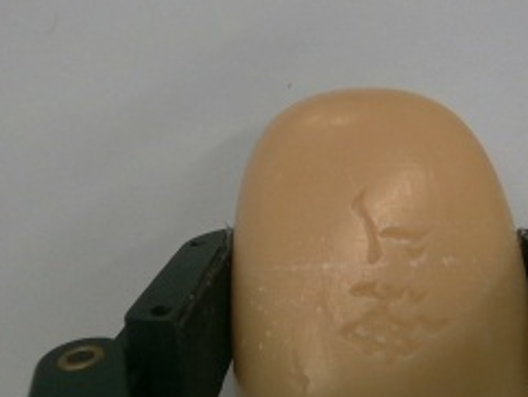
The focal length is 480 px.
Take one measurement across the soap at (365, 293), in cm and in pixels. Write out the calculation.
Physical span ≈ 5.4 cm
Opposite edges: (232, 293), (526, 293)
Span in pixels = 526 - 232 = 294 px
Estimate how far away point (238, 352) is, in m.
0.084
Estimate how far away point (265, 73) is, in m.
0.148
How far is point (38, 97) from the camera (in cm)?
14.3
